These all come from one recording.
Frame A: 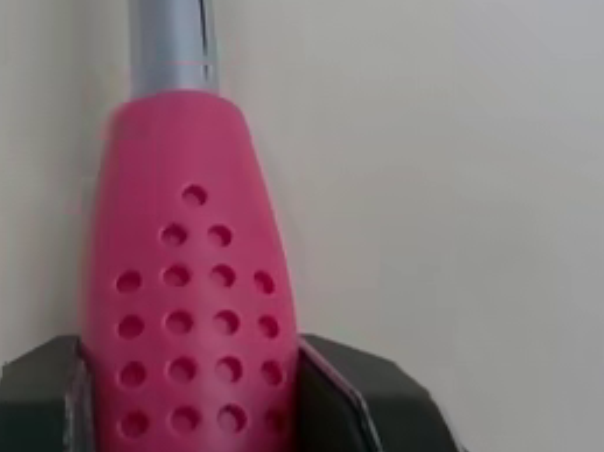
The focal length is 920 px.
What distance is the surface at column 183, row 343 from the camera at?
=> 3.2 in
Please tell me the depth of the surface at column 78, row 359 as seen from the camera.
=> 3.2 in
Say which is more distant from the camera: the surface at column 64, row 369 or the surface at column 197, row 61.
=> the surface at column 197, row 61
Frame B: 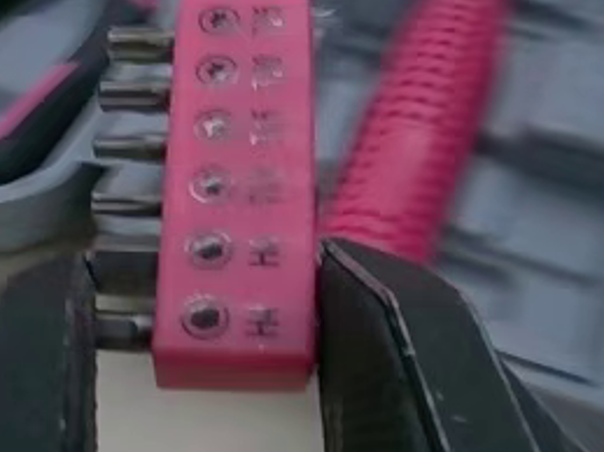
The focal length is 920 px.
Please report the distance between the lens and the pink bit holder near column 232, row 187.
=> 3.9 in
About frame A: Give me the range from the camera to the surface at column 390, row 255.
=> 4.2 in
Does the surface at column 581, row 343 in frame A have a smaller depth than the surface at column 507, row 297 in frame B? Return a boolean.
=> true
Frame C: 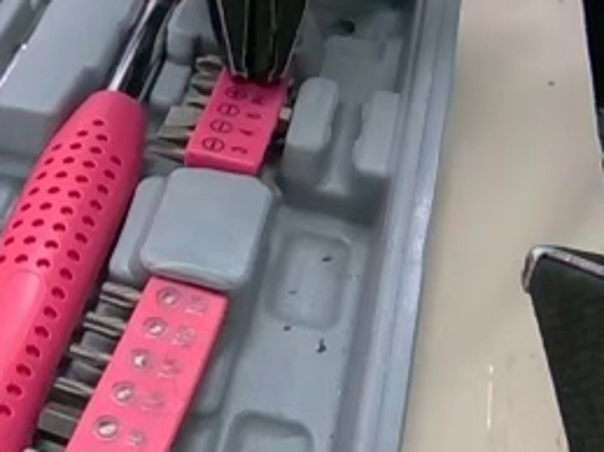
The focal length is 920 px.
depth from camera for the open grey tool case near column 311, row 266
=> 7.6 in
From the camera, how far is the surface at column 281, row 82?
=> 8.8 in
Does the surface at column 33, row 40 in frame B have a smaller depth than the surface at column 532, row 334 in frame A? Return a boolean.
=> false
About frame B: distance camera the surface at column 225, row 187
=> 3.9 in
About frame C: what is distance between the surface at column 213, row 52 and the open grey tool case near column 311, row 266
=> 2.7 in
